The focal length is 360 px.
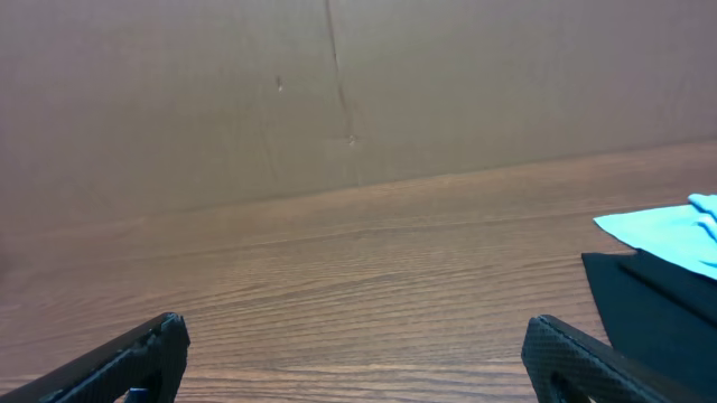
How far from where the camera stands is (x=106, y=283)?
0.52 m

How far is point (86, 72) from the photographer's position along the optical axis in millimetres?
622

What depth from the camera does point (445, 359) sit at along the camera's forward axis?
0.966ft

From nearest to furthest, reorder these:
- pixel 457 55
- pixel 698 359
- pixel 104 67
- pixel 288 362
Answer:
pixel 698 359, pixel 288 362, pixel 457 55, pixel 104 67

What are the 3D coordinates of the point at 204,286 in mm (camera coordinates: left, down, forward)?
(193, 110, 464)

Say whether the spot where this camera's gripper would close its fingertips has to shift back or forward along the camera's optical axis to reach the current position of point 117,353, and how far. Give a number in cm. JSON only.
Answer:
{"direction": "back", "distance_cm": 2.6}

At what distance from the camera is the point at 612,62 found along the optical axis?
53.0cm

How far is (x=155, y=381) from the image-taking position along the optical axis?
0.08 metres

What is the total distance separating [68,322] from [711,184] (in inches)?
32.00

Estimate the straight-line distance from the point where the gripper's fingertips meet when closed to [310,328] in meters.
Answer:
0.28

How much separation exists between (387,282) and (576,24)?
18.12 inches

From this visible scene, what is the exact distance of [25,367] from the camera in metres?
0.39

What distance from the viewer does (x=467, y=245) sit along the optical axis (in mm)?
426

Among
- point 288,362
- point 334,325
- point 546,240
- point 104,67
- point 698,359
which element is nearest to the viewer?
point 698,359

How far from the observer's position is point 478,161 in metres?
0.61

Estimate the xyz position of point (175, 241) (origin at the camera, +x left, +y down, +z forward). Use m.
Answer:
(0.299, 0.069, 0.602)

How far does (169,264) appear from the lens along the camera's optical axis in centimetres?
53.1

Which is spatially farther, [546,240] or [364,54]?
[364,54]

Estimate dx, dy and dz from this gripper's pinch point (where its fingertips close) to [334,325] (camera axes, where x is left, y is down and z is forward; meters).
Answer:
(0.020, 0.088, 0.260)

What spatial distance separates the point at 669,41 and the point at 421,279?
1.653 feet

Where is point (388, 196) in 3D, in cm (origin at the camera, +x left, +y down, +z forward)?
(-5.3, -0.6, 58.7)

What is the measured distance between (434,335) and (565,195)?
29.5 cm

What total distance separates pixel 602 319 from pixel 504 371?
0.10 metres

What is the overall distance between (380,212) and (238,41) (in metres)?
0.35

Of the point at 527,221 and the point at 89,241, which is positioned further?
the point at 89,241

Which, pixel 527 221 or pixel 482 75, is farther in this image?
pixel 482 75

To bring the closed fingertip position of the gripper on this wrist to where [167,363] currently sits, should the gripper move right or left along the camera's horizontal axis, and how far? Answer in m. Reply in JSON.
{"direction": "left", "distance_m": 0.045}
